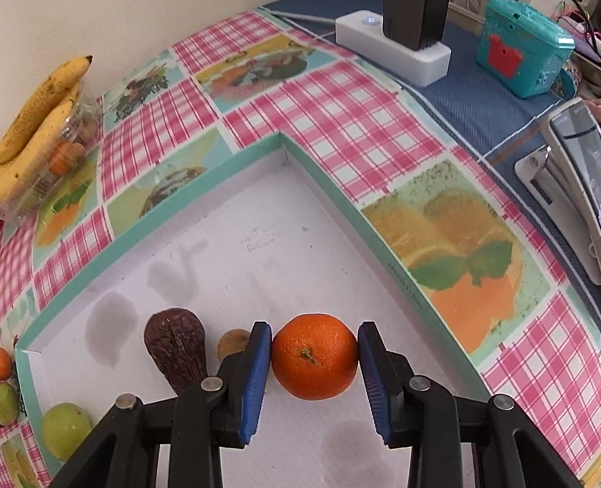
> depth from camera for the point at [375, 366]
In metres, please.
0.083 metres
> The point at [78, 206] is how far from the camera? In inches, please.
8.0 inches
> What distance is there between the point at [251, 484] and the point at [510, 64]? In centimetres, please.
36.4 centimetres
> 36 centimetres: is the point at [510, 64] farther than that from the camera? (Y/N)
N
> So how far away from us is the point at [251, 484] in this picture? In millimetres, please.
112 millimetres
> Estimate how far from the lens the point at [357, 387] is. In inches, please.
4.9 inches
